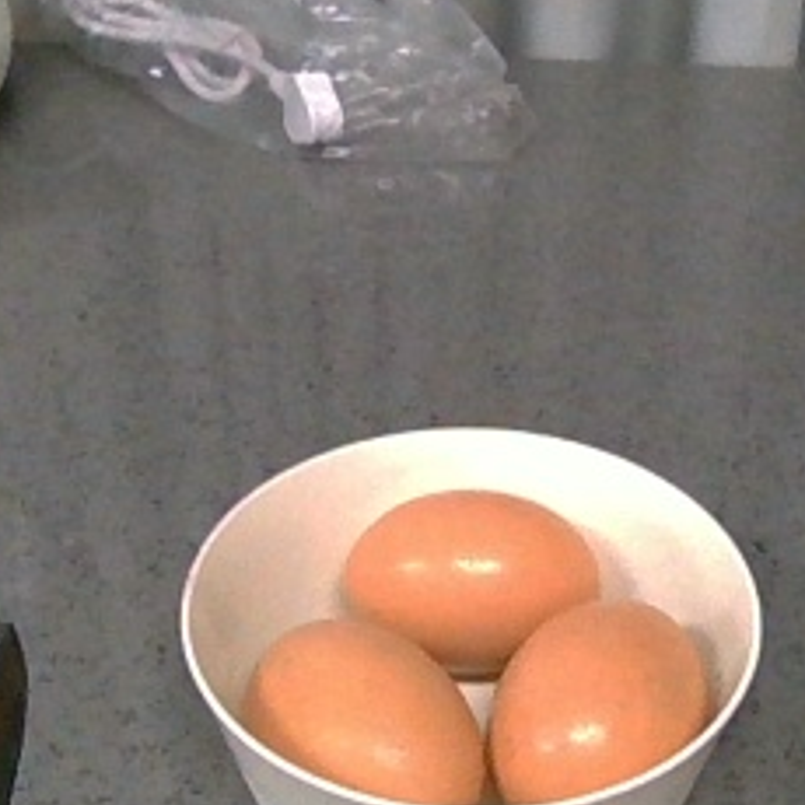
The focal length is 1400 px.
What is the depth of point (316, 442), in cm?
42.3
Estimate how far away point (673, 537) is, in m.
0.315
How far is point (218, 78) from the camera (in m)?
0.672
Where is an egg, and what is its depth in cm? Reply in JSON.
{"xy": [603, 694], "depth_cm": 26.4}
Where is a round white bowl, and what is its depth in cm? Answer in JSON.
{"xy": [267, 568], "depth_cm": 31.6}
